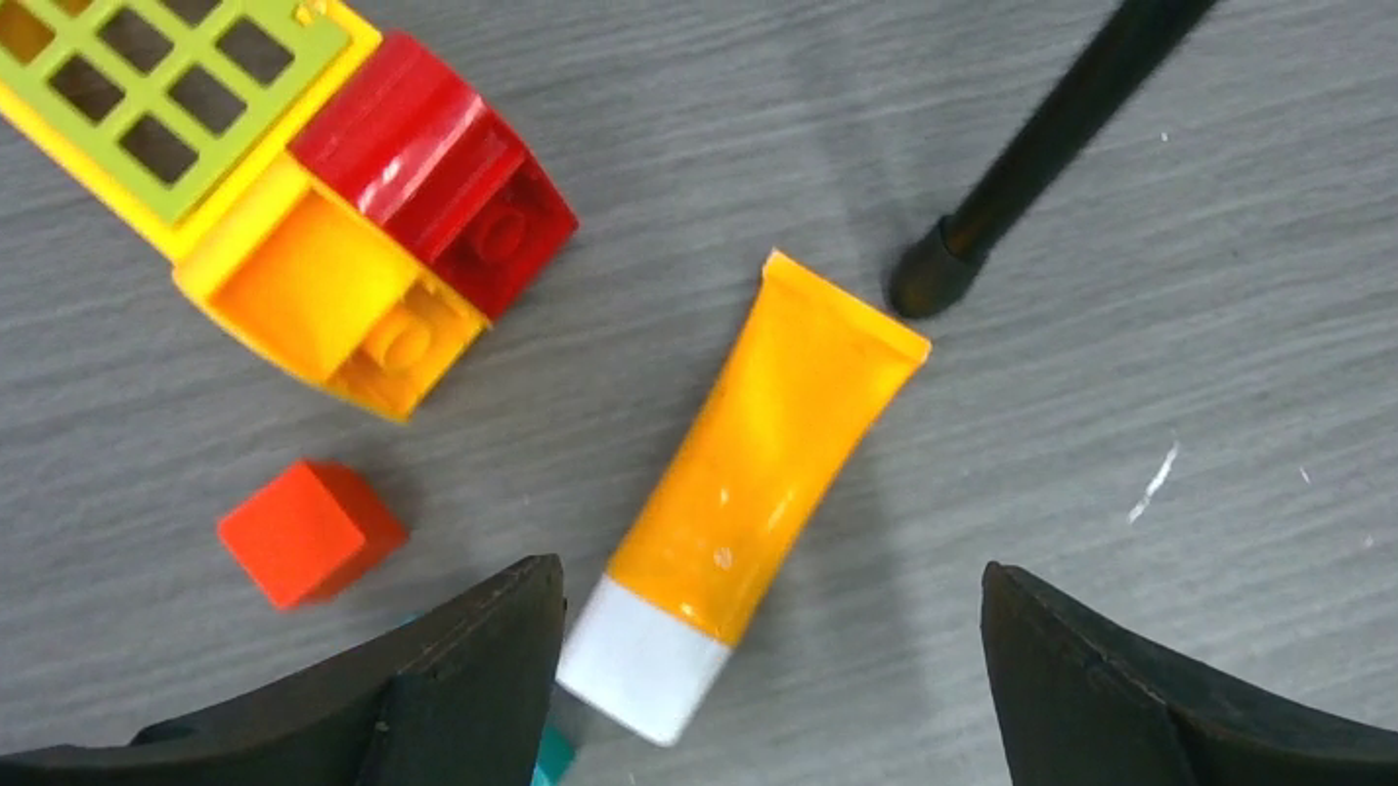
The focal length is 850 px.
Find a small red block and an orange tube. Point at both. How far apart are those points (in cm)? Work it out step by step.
Small red block: at (315, 528), depth: about 18.6 cm
Orange tube: at (822, 362), depth: about 20.6 cm
Difference across the image: about 11.9 cm
Depth difference = 20.6 - 18.6 = 2.0 cm
Total distance = sqrt(difference across the image^2 + depth difference^2) = sqrt(11.9^2 + 2.0^2) = 12.1 cm
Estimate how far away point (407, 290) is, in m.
0.167
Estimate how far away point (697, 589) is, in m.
0.194
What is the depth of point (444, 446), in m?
0.213
